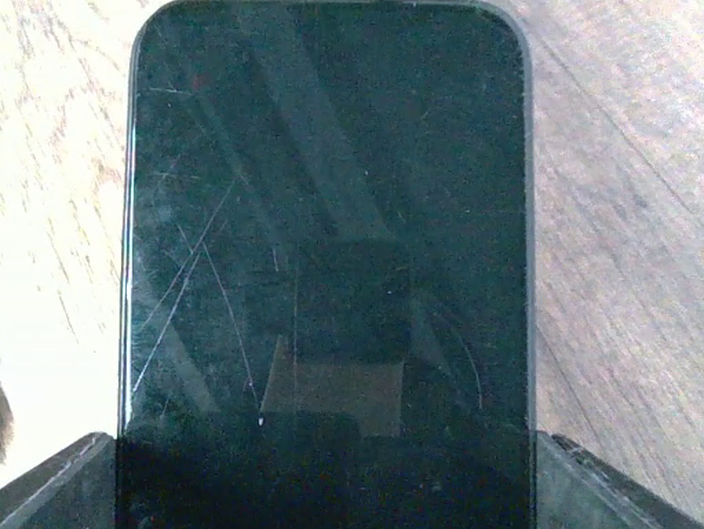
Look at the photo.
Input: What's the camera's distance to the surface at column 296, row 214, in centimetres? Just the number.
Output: 8.9
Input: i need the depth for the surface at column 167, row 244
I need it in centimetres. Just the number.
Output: 8.8
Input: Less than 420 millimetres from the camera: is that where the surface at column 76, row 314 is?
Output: yes
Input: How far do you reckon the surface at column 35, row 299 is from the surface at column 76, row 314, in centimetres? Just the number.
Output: 1.6
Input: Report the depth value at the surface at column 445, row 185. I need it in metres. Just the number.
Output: 0.092
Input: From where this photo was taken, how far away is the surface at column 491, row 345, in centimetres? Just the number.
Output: 9.0
